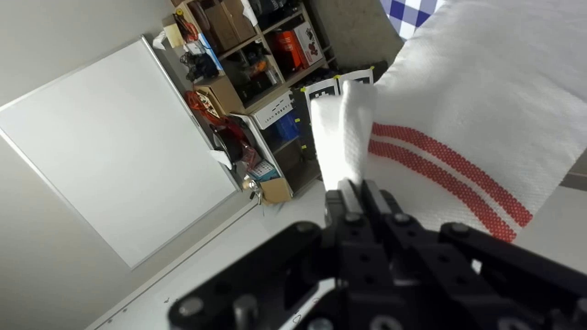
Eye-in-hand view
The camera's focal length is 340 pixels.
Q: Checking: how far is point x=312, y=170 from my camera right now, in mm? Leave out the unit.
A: 2441
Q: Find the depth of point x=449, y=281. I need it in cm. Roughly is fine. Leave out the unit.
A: 9
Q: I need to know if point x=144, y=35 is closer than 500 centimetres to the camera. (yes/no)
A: yes
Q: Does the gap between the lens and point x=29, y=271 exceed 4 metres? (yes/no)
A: no
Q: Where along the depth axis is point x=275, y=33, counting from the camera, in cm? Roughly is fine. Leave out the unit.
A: 210
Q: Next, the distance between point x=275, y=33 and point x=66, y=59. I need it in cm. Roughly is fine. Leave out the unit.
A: 129
